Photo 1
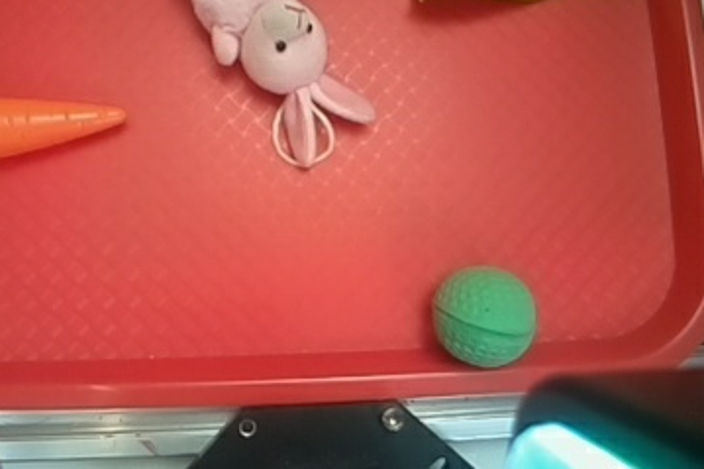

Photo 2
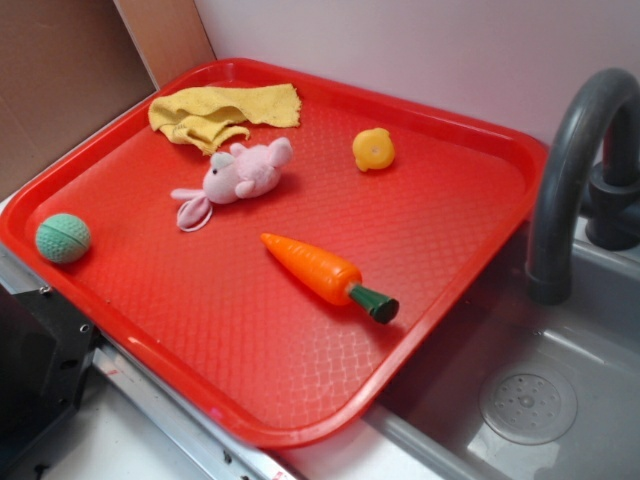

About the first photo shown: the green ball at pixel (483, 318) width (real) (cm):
4.0
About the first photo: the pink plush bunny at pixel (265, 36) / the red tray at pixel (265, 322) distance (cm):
12.0
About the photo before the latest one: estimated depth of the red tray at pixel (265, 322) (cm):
27.9
